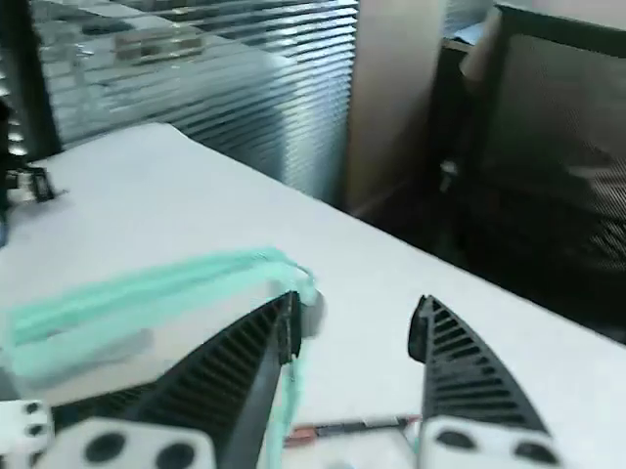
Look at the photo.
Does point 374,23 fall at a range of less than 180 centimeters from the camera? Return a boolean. true
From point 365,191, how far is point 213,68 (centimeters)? Between point 365,191 and point 213,68, the distance is 44.9 centimeters.
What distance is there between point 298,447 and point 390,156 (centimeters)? A string stretched from point 298,447 to point 390,156 would measure 83.4 centimeters.
